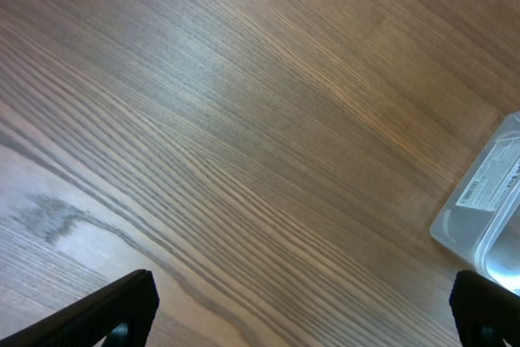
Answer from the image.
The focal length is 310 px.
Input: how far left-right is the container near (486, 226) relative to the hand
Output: right: 5.6 inches
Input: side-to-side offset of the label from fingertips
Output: right: 7.2 inches
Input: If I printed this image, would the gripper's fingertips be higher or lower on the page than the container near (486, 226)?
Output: lower
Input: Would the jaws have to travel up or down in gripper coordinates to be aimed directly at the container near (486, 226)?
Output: down
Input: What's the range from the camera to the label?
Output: 10.8 inches
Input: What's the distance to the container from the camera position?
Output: 9.5 inches
